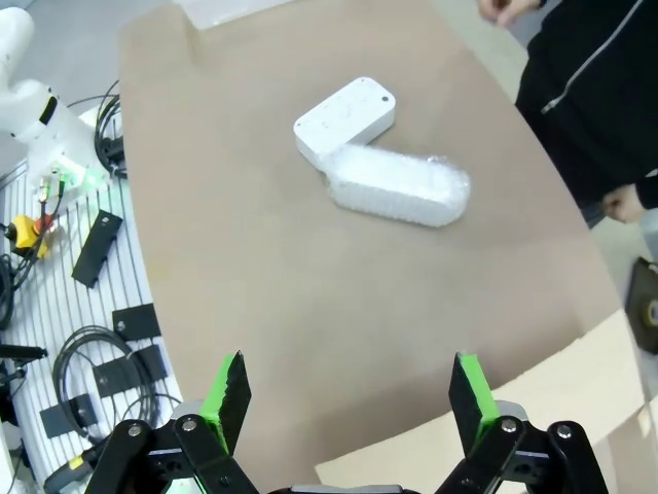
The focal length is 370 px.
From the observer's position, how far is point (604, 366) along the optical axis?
28.8 centimetres

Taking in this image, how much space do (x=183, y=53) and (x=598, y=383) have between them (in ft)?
2.573

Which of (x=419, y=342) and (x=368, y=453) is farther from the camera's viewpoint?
(x=419, y=342)

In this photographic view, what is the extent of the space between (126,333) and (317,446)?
398 millimetres

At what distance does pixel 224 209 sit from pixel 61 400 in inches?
20.21

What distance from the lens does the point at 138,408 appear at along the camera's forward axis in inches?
21.65

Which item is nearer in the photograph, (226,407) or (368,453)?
(226,407)

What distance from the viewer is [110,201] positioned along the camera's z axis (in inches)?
26.27

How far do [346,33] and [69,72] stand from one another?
2312mm

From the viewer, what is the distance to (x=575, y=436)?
83mm

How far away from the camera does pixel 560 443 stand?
3.24 inches

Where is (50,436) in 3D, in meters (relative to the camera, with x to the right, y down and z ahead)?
(-0.568, 0.366, 0.538)

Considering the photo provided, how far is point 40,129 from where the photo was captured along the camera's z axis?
0.508 meters

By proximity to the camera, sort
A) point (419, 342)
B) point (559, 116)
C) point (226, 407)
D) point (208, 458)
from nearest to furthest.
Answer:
1. point (208, 458)
2. point (226, 407)
3. point (419, 342)
4. point (559, 116)

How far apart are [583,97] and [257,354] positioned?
1.962 feet

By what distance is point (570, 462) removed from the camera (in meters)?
0.074

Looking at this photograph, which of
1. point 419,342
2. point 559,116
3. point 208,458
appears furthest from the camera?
point 559,116

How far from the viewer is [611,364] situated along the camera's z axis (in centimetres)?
28.8

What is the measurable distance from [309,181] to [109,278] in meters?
0.440

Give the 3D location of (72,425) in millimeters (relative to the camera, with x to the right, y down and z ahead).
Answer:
(-484, 316, 528)

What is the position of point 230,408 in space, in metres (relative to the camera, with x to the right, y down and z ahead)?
(-0.034, 0.052, 0.119)

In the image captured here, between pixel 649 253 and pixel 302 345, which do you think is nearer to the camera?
pixel 302 345

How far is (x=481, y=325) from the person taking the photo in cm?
42.2
